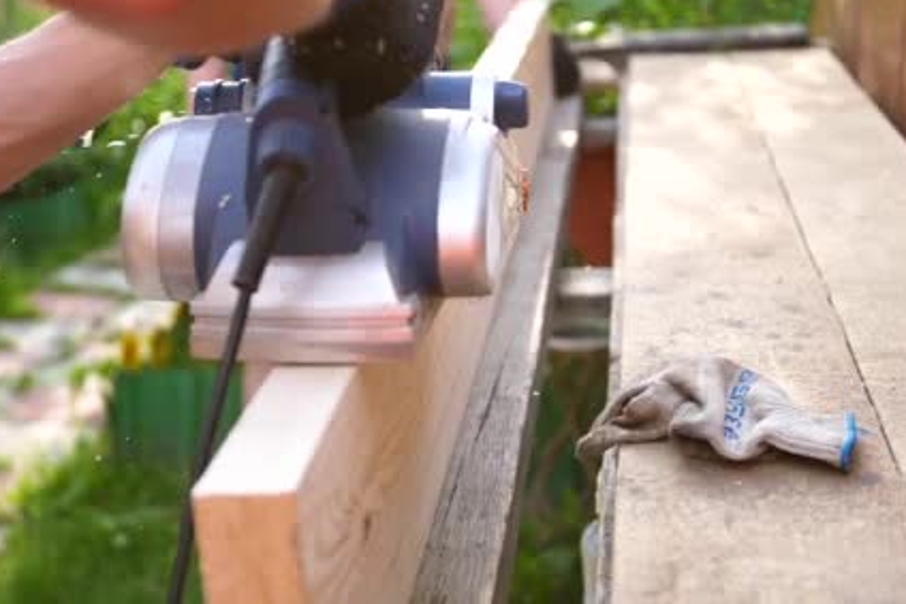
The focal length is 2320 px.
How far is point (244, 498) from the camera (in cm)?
130.3
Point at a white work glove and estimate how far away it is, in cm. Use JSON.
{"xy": [721, 415], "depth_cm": 149.1}
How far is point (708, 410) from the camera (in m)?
1.493
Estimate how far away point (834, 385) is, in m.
1.573
